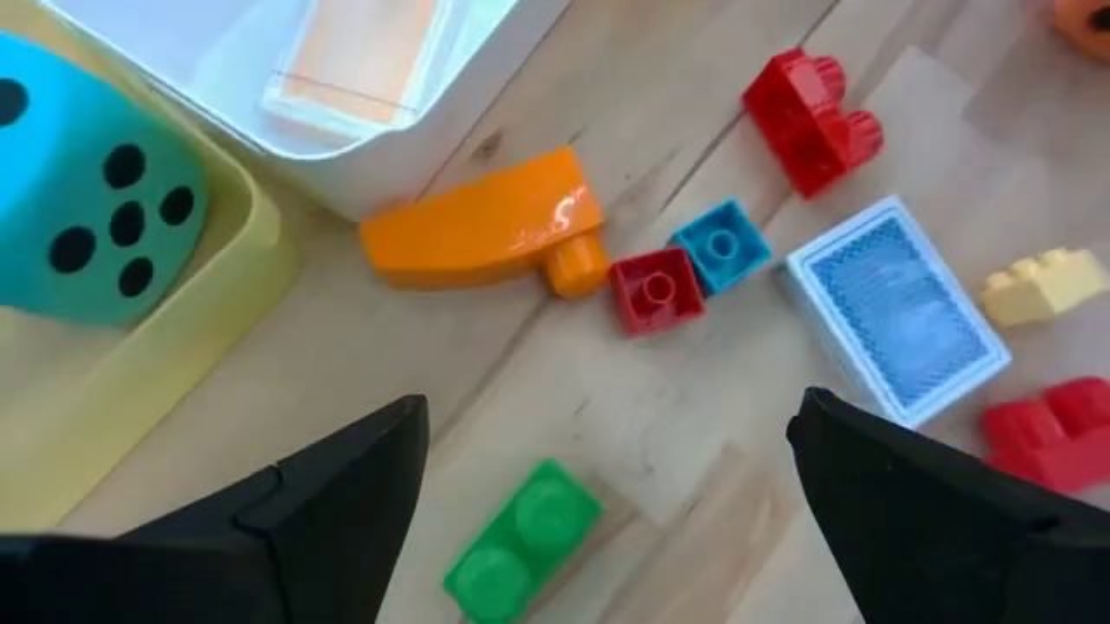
Between the small blue block at (722,241) and the blue card at (920,347), which is tinier in actual size?
the small blue block
Does the red two-stud block at (822,141) have to move left or right to be centred horizontally in the picture?
left
To bring the small blue block at (722,241) to the blue card at (920,347), is the motion to the right or to the left in the image?
right
